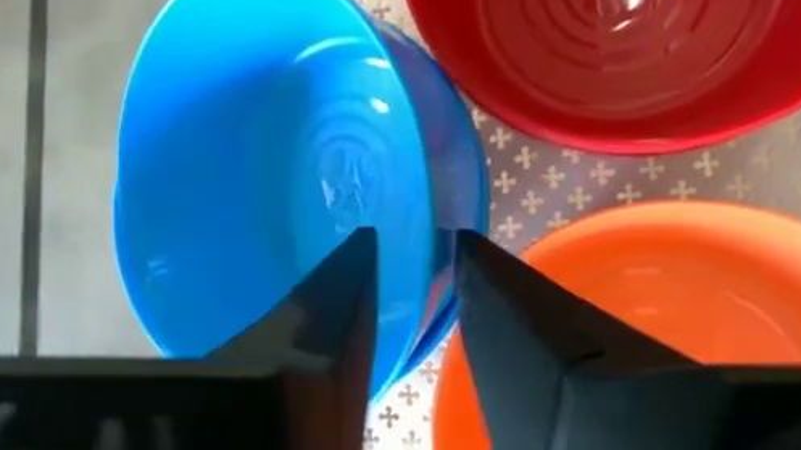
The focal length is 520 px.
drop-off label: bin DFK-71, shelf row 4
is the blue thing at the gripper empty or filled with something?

It looks empty.

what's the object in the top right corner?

a red bowl

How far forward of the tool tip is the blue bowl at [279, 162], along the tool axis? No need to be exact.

approx. 8 centimeters

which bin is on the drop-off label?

The label says bin DFK-71.

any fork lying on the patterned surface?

no, none visible

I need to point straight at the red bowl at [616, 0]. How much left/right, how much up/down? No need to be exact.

right by 7 centimeters and up by 5 centimeters

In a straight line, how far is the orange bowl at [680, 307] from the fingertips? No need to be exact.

approx. 9 centimeters

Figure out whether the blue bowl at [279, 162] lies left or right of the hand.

left

